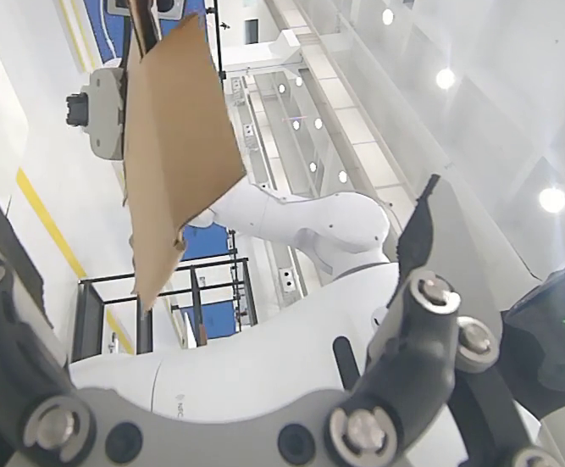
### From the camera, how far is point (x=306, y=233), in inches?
27.1 in

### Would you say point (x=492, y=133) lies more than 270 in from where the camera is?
No

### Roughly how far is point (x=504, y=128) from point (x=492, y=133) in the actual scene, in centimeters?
14.3 cm

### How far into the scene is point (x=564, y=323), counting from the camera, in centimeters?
54.7 cm

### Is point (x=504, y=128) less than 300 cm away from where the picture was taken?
No

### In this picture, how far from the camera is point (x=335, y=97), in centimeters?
624.6 cm

